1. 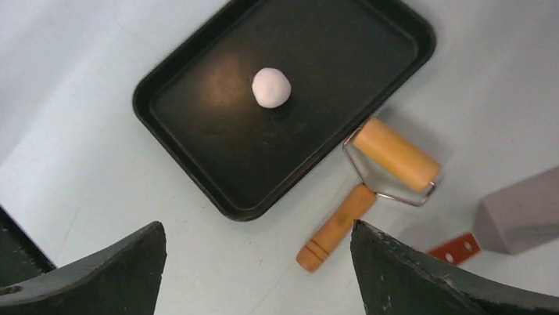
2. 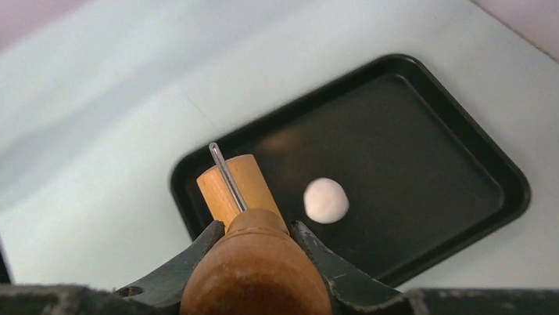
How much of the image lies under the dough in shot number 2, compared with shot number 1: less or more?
Less
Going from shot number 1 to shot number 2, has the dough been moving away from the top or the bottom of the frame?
The top
